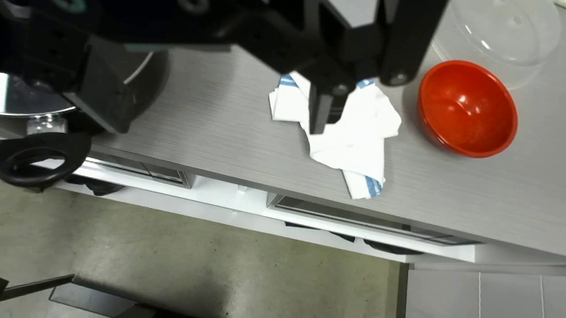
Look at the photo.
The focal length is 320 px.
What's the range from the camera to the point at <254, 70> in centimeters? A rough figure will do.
50
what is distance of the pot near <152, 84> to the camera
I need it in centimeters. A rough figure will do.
41
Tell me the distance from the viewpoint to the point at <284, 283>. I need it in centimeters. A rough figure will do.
132
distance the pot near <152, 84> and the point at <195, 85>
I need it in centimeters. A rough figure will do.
8
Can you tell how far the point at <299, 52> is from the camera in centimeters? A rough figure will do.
9
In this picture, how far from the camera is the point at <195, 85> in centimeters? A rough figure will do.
48
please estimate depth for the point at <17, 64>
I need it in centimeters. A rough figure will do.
11
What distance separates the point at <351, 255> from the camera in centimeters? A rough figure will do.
141
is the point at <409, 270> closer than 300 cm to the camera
yes
